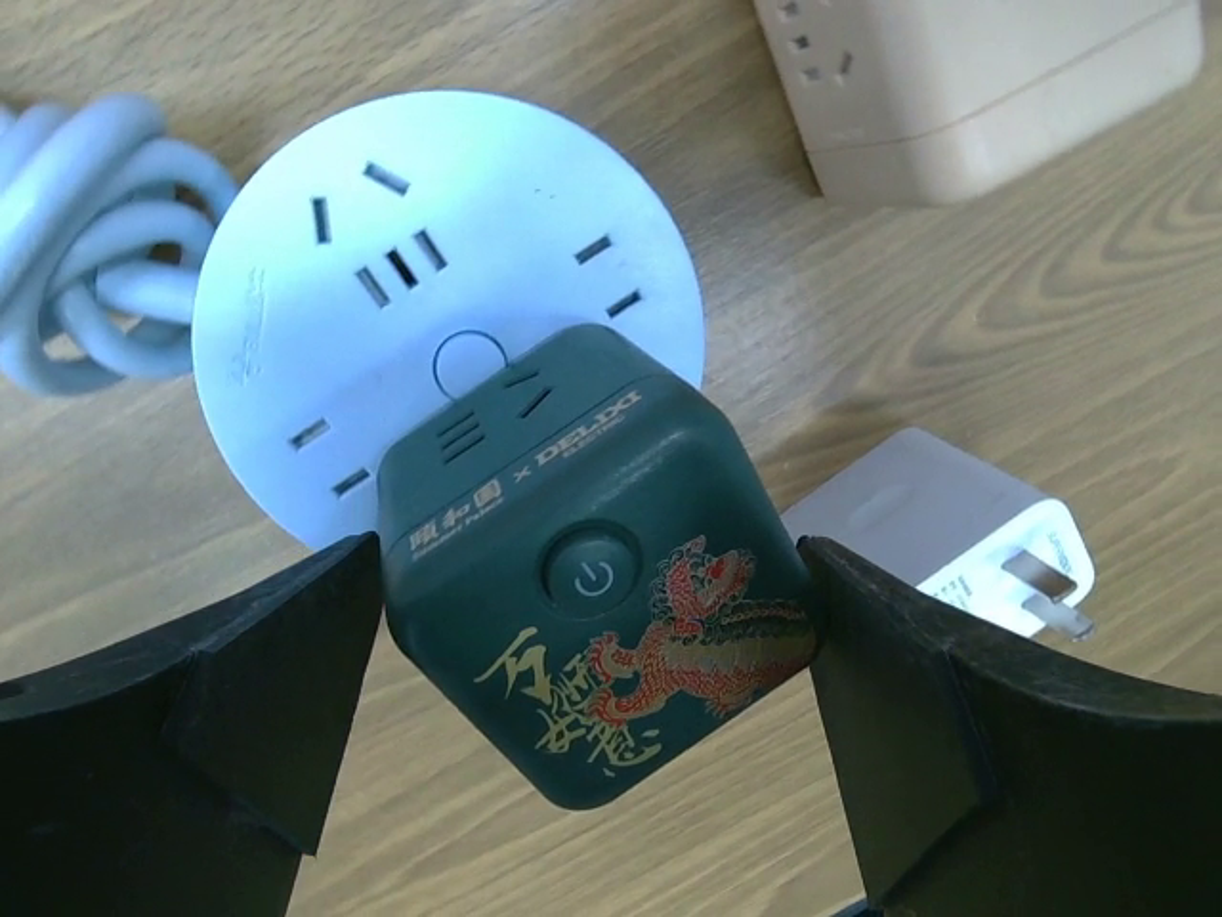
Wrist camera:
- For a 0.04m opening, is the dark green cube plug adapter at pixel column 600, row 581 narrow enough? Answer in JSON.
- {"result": false}
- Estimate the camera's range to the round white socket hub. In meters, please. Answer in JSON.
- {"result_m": 0.137}
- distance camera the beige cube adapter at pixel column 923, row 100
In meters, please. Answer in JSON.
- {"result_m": 0.125}
